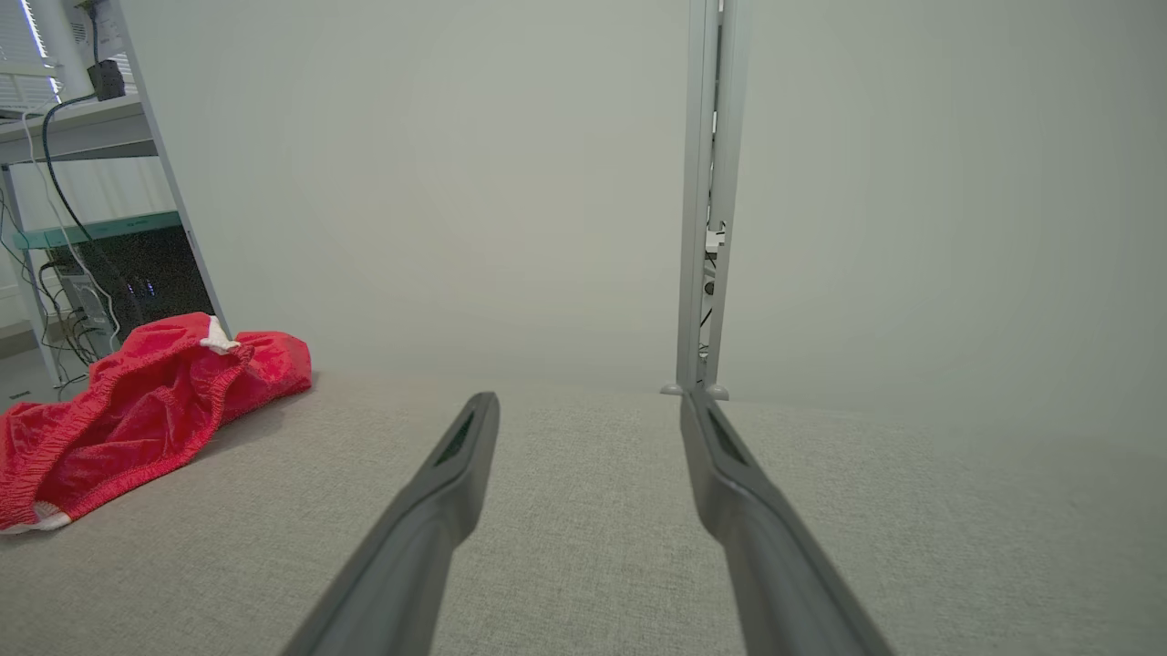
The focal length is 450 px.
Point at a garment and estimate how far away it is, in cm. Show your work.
Pixel: (118, 418)
Edge pixels: (103, 358), (172, 471)
Span in pixels = √((172 - 103)² + (471 - 358)²) = 132 px
True span ≈ 10.2 cm
Depth = focal length × true span / span in pixels = 450 × 10.2 / 132 = 34.8 cm
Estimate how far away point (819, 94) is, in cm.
53.5
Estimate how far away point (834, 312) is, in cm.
62.2
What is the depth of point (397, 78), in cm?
65.3
